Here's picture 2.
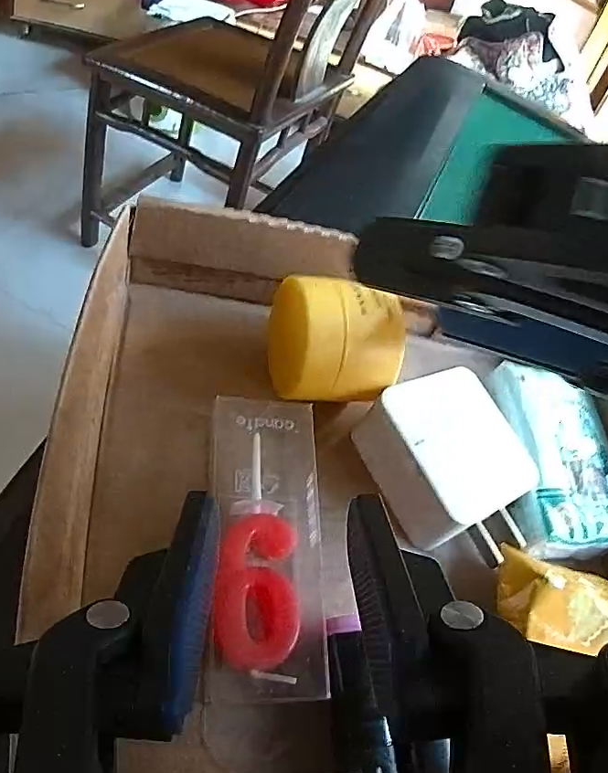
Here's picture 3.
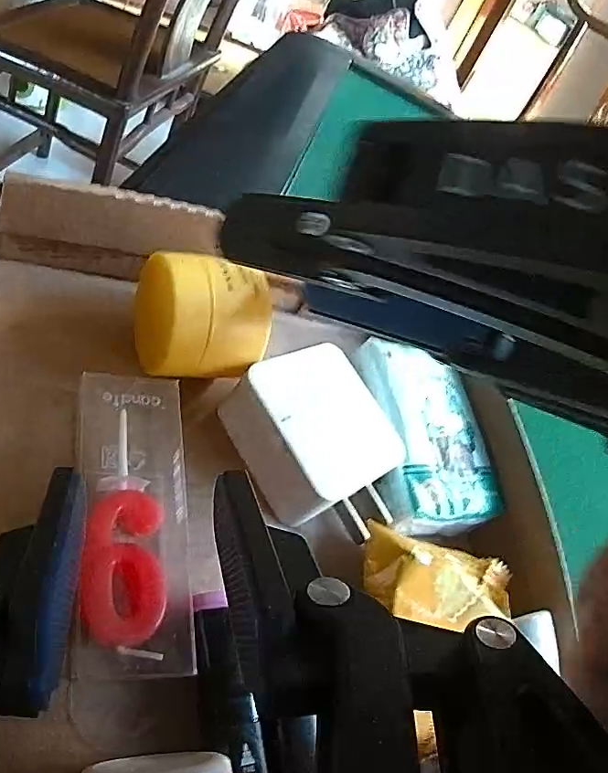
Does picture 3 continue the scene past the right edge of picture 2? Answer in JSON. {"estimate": "yes"}
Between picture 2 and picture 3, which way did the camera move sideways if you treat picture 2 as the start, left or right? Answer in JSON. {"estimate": "right"}
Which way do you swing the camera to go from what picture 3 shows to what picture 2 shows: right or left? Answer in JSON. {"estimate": "left"}
